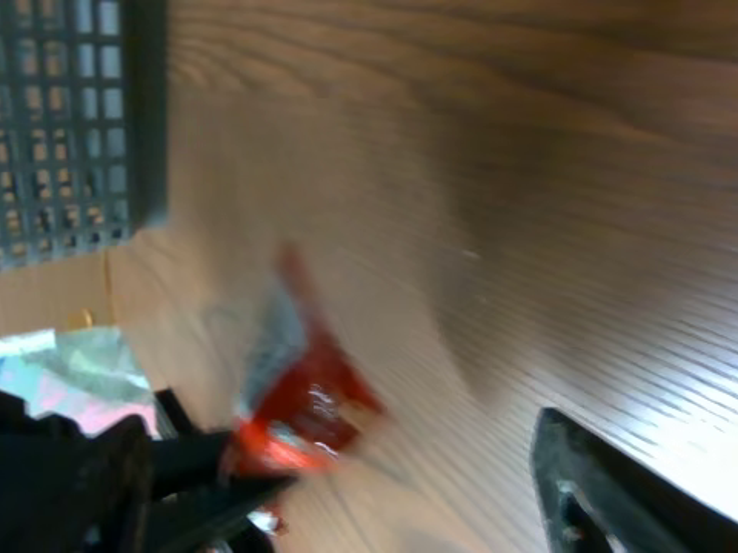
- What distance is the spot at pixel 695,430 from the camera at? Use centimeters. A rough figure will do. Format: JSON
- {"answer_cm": 15}
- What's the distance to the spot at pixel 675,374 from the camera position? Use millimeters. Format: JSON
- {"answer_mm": 151}
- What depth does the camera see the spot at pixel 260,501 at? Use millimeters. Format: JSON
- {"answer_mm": 131}
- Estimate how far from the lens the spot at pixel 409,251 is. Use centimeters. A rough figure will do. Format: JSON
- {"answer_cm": 23}
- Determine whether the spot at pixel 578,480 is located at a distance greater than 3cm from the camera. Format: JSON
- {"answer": true}
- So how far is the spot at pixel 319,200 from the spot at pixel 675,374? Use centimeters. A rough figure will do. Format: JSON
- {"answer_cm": 20}
